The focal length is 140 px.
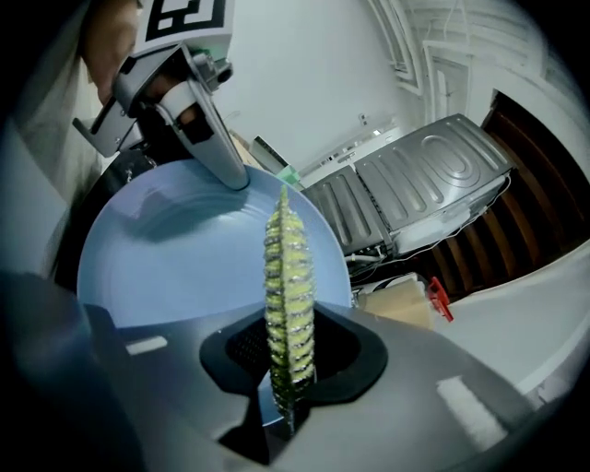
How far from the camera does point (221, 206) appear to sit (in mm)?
132

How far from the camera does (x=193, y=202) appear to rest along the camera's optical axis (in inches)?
4.62

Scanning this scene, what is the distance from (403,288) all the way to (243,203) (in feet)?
1.731

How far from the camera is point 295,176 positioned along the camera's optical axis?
0.449m

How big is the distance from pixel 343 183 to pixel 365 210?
0.213 meters

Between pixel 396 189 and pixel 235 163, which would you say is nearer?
pixel 235 163

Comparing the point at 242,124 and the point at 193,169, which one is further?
the point at 242,124

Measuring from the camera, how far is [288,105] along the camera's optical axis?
1.434 m

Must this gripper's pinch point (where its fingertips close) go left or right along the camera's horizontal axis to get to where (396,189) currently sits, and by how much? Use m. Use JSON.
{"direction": "right", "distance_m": 0.459}

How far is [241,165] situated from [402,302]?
0.393 meters

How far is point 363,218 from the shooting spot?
0.609 metres

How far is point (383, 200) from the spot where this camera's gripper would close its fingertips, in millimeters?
642

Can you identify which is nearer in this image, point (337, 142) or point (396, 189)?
point (396, 189)

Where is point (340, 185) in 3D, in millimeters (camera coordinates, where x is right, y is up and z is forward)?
(238, 251, 740)

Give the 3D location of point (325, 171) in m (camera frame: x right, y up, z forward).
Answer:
(0.505, 1.079, 2.376)

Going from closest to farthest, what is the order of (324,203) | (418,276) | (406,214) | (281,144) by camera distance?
(406,214) < (324,203) < (418,276) < (281,144)

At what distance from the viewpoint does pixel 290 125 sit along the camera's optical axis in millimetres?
1684

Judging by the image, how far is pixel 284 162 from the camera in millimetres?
2188

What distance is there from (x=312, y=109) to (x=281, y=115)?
1.409ft

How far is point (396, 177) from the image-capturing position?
1.821ft

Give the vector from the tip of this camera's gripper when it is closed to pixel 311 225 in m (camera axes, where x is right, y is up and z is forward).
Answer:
(0.021, 0.059, 0.038)

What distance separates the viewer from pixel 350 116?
1.604 meters

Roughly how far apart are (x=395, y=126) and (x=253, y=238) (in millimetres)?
2813

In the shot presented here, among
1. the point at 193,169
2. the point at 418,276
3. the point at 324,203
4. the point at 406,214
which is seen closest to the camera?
the point at 193,169

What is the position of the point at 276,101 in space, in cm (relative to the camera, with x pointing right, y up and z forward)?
(-27.5, 162.5, 137.1)

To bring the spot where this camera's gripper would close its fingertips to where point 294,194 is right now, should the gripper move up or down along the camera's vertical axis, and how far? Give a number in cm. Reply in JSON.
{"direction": "up", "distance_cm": 9.1}

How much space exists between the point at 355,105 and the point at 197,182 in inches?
92.59
